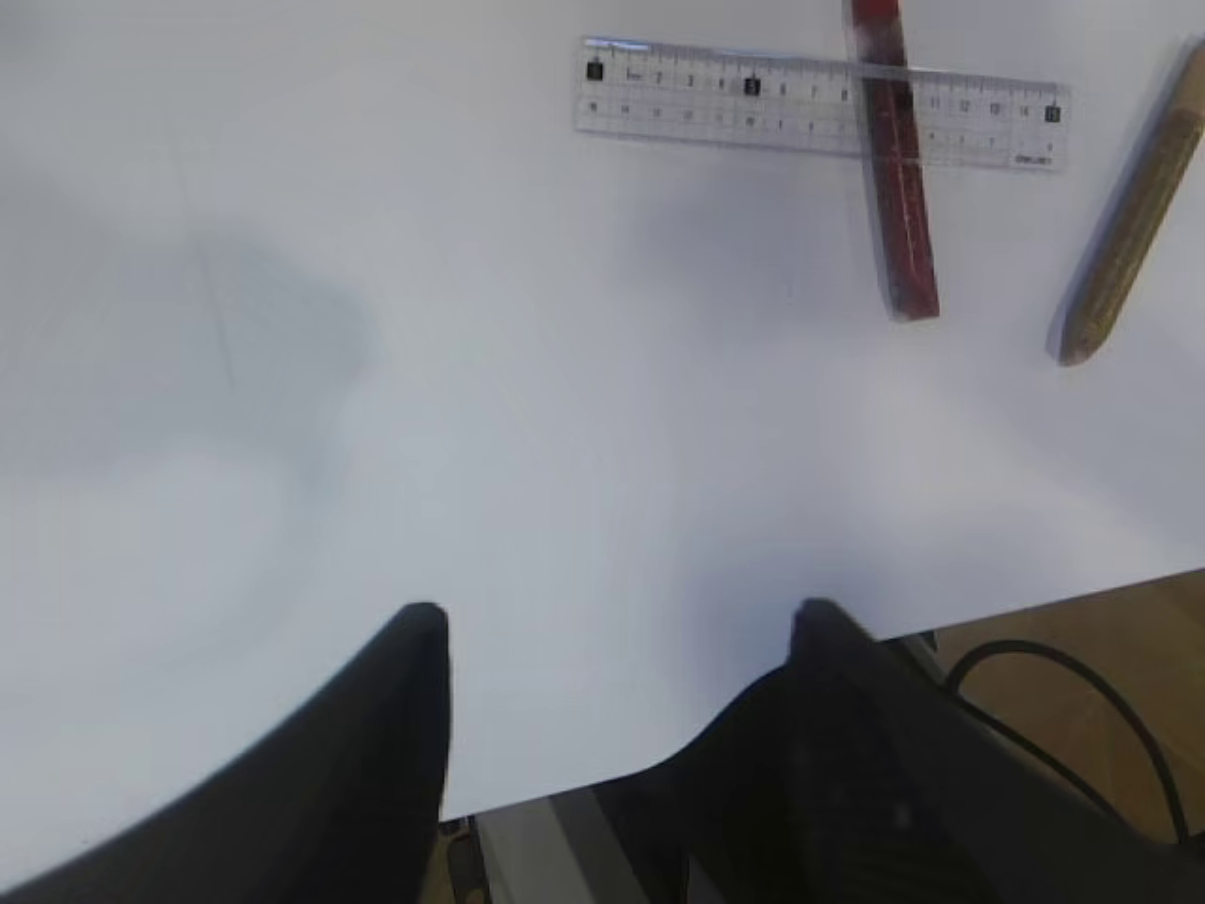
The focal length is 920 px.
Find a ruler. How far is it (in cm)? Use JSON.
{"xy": [663, 93], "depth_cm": 29.9}
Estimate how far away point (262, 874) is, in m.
0.06
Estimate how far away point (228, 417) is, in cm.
27.8
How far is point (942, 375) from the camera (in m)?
0.33
